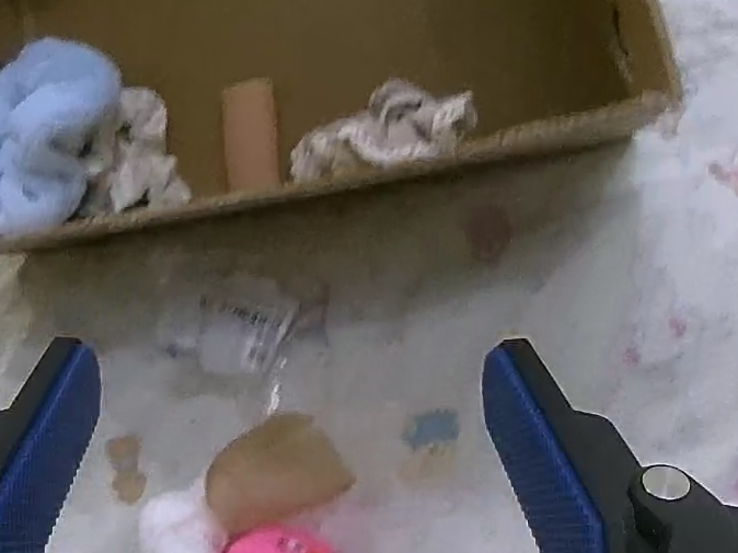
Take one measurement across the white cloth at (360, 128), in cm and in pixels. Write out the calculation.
True size ≈ 5.8 cm
Edge pixels: (298, 141), (473, 106)
Apparent size = √((473 − 298)² + (141 − 106)²) = 178 px
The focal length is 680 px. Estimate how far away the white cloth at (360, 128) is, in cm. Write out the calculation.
Depth = focal length × true size / apparent size = 680 × 5.8 / 178 = 22.2 cm
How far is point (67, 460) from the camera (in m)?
0.097
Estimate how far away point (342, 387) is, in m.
0.223
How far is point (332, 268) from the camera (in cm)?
24.4
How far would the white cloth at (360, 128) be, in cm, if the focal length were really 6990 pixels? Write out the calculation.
Depth = focal length × true size / apparent size = 6990 × 5.8 / 178 = 227.8 cm
